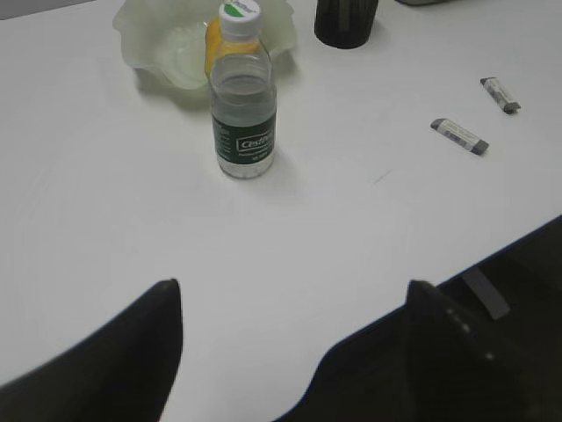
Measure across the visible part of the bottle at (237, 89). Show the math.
Physical size: about 5.6 cm
Edges: (210, 92), (275, 85)
Apparent size = sqrt((275 - 210)^2 + (92 - 85)^2) = 65 px
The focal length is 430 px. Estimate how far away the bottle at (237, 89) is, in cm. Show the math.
Depth = focal length * physical size / apparent size = 430 * 5.6 / 65 = 37.0 cm
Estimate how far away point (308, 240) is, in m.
0.400
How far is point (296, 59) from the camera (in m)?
0.561
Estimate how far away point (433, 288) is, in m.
0.111
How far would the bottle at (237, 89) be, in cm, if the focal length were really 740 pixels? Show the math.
Depth = focal length * physical size / apparent size = 740 * 5.6 / 65 = 63.8 cm
